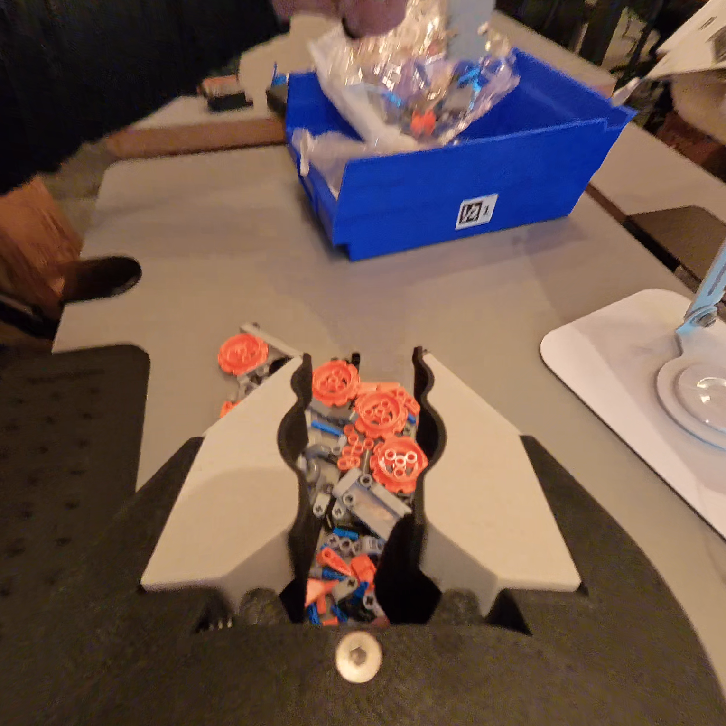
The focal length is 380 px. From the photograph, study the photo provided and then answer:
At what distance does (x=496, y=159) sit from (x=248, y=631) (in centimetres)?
39.7

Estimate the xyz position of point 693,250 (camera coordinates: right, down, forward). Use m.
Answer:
(0.347, -0.115, 0.413)

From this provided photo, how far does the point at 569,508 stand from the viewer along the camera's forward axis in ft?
0.237

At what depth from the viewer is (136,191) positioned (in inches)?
19.32

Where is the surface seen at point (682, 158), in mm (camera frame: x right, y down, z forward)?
(431, -272, 543)

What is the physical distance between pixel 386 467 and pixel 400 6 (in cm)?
31.0

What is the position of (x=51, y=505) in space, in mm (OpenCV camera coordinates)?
(-188, 87, 223)

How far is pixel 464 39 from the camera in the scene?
9.02 inches

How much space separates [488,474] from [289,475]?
4.2 cm

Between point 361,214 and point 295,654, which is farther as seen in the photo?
point 361,214

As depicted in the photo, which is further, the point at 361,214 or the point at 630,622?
the point at 361,214

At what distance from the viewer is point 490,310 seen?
357 millimetres

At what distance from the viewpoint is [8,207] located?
1.664 feet

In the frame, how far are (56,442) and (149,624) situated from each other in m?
0.262

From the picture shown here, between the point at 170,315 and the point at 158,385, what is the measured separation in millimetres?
80

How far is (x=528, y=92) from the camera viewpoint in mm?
485

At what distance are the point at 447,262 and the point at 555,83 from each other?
0.799 ft

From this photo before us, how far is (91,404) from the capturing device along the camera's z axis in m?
0.270

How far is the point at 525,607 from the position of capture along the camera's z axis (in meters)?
0.056

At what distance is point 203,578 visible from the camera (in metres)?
0.059
